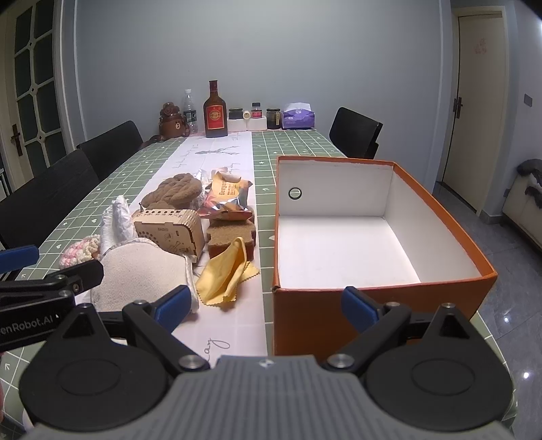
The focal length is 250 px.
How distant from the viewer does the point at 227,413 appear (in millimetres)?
39

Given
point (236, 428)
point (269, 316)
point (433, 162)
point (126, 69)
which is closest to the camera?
point (236, 428)

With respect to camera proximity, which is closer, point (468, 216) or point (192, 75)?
point (192, 75)

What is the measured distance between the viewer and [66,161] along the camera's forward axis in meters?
0.558

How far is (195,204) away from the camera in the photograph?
446 mm

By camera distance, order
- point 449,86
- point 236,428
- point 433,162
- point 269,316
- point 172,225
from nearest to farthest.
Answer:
point 236,428, point 269,316, point 172,225, point 449,86, point 433,162

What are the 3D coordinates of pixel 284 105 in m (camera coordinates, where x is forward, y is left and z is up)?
(1.137, -0.085, 0.601)

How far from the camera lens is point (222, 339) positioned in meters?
0.259

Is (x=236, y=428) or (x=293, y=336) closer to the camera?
(x=236, y=428)

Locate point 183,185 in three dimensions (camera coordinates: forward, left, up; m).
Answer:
(0.448, 0.154, 0.080)

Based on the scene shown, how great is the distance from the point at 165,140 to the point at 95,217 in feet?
2.254

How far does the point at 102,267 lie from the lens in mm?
152

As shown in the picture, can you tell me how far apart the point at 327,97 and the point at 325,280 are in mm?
1093

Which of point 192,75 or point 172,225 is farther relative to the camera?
point 192,75

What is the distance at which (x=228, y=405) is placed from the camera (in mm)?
42

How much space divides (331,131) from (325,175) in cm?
73.4

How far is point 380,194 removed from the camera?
17.23 inches

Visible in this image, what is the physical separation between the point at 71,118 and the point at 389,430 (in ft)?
5.410

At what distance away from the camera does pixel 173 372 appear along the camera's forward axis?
2.14 inches

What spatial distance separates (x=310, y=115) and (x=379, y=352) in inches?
46.26

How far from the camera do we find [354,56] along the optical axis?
3.289 ft

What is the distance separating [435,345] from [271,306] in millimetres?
257

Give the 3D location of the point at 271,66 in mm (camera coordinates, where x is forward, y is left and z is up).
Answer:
(1026, -20, 765)
